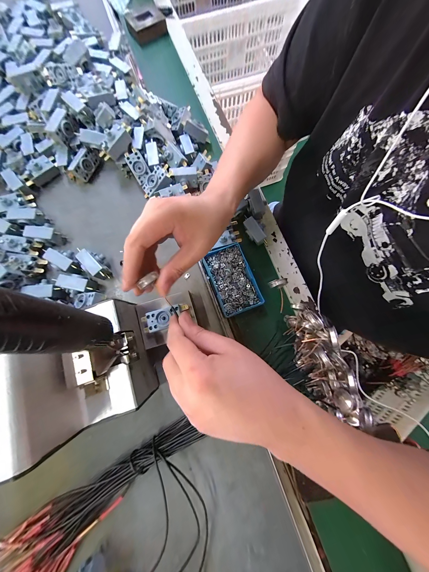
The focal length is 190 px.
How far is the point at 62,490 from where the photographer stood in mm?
247

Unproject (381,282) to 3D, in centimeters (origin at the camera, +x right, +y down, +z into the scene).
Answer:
(19.7, -0.4, 22.6)

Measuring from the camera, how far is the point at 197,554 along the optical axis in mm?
233

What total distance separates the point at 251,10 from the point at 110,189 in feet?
3.177

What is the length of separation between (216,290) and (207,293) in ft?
0.077

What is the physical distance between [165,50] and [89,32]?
0.595 ft

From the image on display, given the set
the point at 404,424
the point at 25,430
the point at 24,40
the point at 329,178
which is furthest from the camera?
the point at 404,424

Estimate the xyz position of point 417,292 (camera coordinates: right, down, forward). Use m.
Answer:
(0.203, 0.007, 0.193)

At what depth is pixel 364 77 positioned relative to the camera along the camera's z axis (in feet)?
0.563

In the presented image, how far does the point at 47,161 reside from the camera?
1.103 ft

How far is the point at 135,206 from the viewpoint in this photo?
1.138ft

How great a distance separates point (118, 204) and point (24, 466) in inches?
13.64

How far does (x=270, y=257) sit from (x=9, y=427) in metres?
0.370

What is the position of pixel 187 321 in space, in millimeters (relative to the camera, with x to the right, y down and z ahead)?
(-27, 36, 192)

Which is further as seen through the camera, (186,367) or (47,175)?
(47,175)

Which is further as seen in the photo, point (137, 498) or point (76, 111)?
point (76, 111)

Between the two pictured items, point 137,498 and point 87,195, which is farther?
point 87,195

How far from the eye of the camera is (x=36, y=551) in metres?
0.222

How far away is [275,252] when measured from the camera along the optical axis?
35.6 centimetres

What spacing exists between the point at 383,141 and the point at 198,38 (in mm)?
1001

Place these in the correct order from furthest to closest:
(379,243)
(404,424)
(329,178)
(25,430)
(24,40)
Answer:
(404,424) > (24,40) > (329,178) > (379,243) > (25,430)

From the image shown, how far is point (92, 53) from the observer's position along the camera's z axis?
1.229 ft

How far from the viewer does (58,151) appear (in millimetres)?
338
